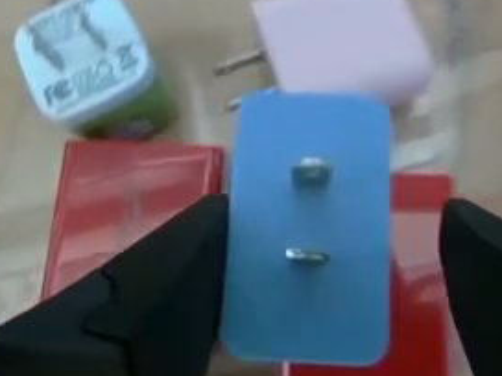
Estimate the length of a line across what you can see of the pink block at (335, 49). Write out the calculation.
True span ≈ 4.3 cm
Edge pixels: (274, 70), (418, 22)
Apparent span = √((418 − 274)² + (70 − 22)²) = 152 px
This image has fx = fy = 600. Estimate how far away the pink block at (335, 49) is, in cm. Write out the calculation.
Depth = focal length × true span ÷ apparent span = 600 × 4.3 ÷ 152 = 17.0 cm
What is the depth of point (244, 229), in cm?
10.5
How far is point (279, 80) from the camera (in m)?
0.168
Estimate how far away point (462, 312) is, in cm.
9.5
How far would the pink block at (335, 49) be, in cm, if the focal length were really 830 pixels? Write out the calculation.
Depth = focal length × true span ÷ apparent span = 830 × 4.3 ÷ 152 = 23.5 cm
